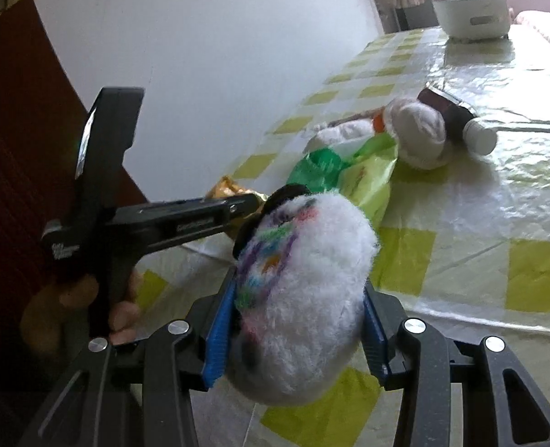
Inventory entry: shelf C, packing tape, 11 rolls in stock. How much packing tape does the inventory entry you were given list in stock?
11 rolls
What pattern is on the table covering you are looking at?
Checkered
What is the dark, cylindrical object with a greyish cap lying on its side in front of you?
It looks like a small dark bottle.
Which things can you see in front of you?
I can see a fluffy white object with colourful patches, a shiny green item, a dark capped bottle, other small items and a table with a covering.
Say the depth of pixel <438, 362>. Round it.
2 inches.
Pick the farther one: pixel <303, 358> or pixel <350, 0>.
Pixel <350, 0>.
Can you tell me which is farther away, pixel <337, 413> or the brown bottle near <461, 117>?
The brown bottle near <461, 117>.
